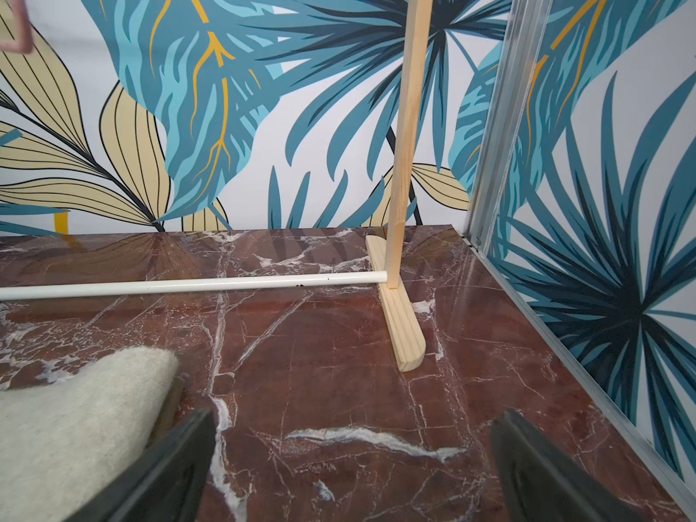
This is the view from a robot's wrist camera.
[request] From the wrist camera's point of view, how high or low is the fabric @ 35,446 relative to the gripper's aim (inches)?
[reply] I'd say 3.4 in down.
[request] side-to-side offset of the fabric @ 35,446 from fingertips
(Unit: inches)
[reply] Something like 7.5 in to the left.
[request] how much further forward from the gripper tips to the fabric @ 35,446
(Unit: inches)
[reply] About 1.8 in, forward only.
